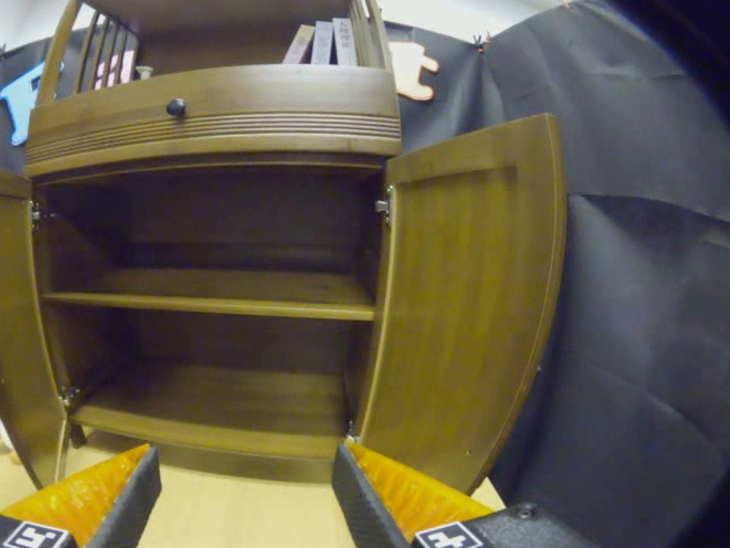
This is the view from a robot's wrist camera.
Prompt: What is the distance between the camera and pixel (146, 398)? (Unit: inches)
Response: 22.9 in, roughly.

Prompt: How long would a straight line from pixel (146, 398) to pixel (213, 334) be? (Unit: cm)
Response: Looks like 26.4 cm.

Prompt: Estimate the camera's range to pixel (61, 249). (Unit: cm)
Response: About 44.6 cm from the camera.

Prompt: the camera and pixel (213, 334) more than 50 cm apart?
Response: yep

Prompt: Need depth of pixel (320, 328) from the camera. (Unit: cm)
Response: Roughly 84.4 cm.

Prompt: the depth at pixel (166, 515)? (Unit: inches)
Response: Its depth is about 15.0 in.

